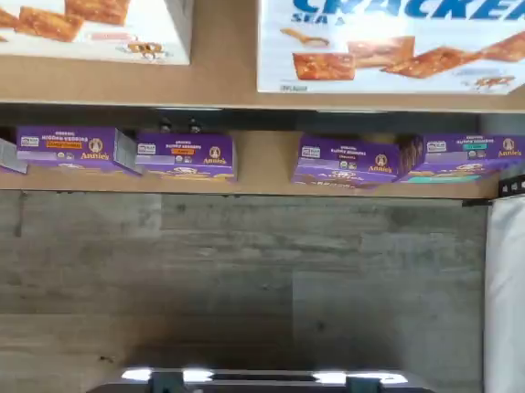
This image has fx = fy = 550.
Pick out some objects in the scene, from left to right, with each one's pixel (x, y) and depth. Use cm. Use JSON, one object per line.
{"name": "purple snack box", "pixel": [86, 150], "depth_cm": 77.8}
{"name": "purple snack box", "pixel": [166, 155], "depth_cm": 77.4}
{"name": "purple snack box", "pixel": [346, 164], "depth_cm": 76.0}
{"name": "purple snack box", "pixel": [433, 158], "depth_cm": 76.1}

